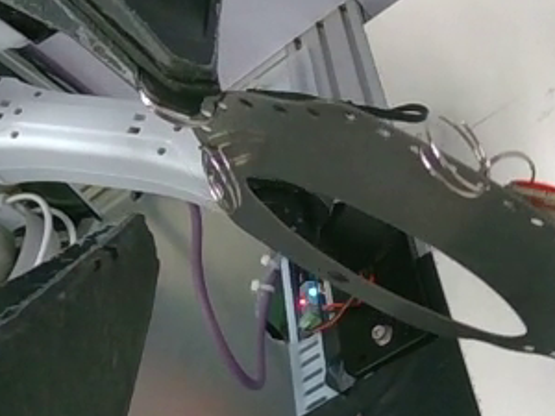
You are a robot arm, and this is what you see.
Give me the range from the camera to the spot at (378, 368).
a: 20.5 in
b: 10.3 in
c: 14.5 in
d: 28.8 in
a
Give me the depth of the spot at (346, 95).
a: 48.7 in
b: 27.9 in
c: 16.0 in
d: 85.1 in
b
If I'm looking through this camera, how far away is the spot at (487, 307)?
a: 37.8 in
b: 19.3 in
b
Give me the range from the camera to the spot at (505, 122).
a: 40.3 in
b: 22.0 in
b
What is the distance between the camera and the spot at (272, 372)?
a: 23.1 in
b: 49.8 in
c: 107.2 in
a
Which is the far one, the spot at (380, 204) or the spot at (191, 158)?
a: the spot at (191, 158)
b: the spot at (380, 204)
a
